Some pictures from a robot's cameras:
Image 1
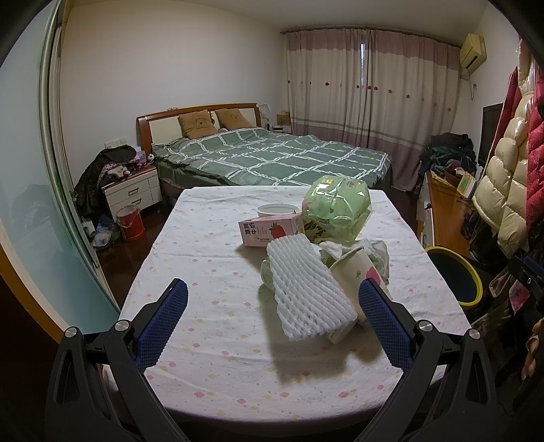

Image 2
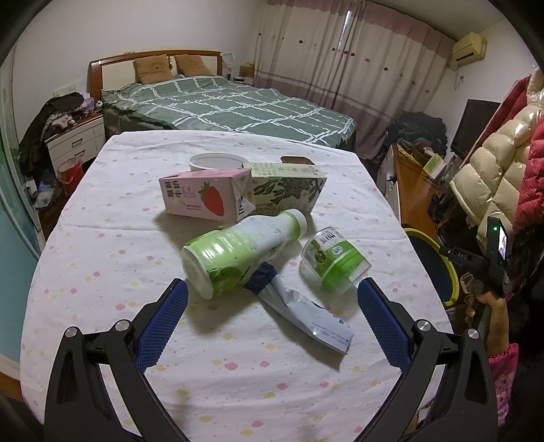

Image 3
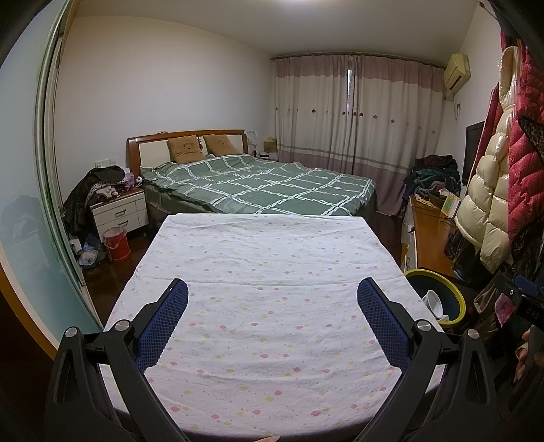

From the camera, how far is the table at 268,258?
48 centimeters.
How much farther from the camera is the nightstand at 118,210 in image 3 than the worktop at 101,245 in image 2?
141 centimeters.
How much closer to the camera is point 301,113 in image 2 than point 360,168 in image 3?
136 centimeters.
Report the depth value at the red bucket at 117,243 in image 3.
150 centimeters.
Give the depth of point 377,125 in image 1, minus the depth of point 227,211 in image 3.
132 centimeters.
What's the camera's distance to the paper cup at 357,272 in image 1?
25 centimeters.
